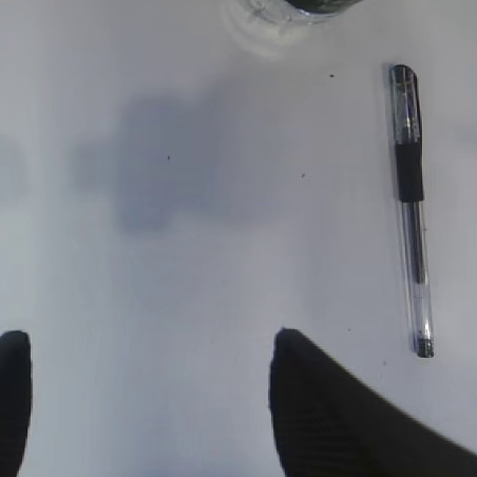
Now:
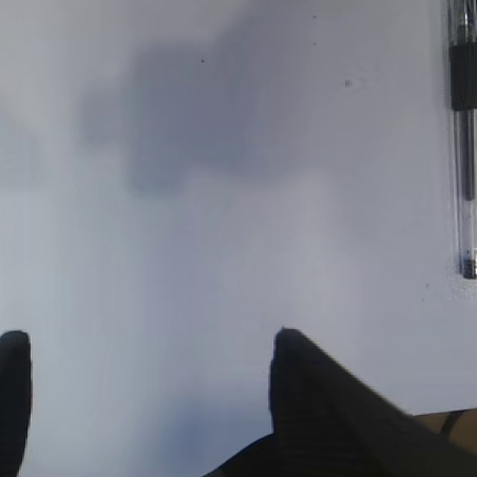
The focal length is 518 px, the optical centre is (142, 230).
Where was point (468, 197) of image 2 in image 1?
[418, 280]
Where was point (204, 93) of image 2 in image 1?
[175, 181]
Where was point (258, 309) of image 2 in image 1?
[226, 386]
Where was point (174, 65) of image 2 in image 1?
[148, 157]
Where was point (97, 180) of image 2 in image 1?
[74, 260]
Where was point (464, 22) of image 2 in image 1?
[407, 125]
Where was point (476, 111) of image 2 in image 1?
[421, 202]
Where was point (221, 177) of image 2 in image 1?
[190, 258]
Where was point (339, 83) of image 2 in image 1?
[297, 176]
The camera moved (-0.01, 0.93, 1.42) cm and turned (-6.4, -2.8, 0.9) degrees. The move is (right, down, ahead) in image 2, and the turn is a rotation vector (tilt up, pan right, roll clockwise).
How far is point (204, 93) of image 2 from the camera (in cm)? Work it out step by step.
Match in image 1: (175, 181)
Lens distortion: small
Without the rotation = (175, 181) rotated by (6.4, 2.8, -0.9) degrees = (200, 121)
Shift in y = 121 − 93 = 28 px
Pixels from centre = 121 − 230 = -109 px
Depth = (focal length × move down − pixels from centre × move ahead) ÷ shift = (518 × 0.93 − (-109) × 1.42) ÷ 28 = (481.74 − (-154.78)) ÷ 28 = 636.52 ÷ 28 = 22.7 cm
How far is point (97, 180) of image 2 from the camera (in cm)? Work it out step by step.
Match in image 1: (74, 260)
Lens distortion: small
Without the rotation = (74, 260) rotated by (6.4, 2.8, -0.9) degrees = (100, 203)
Shift in y = 203 − 180 = 23 px
Pixels from centre = 203 − 230 = -27 px
Depth = (focal length × move down − pixels from centre × move ahead) ÷ shift = (518 × 0.93 − (-27) × 1.42) ÷ 23 = (481.74 − (-38.34)) ÷ 23 = 520.08 ÷ 23 = 22.6 cm
